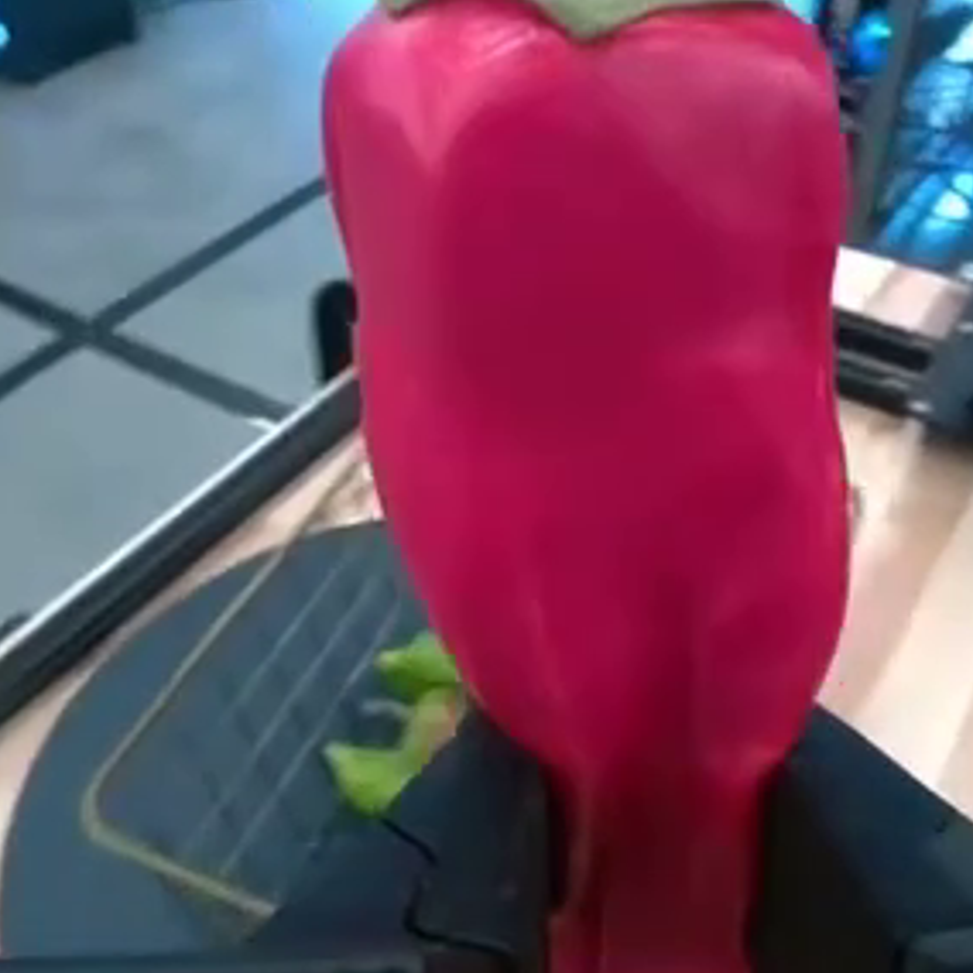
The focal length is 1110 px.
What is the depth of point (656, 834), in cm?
8.9
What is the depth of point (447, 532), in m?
0.083
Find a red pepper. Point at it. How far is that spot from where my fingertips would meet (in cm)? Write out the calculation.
Where the fingertips would meet: pixel (623, 736), depth ≈ 11.0 cm
Red pepper: pixel (597, 429), depth ≈ 7.6 cm
Ahead = object depth − fingertip depth = 7.6 − 11.0 = -3.4 cm
Right of the fingertips ≈ -0.5 cm
Down from the fingertips ≈ -2.7 cm
Total distance = √(ahead² + right² + down²) = √((-3.4)² + (-0.5)² + (-2.7)²) = 4.4 cm
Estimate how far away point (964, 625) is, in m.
0.603
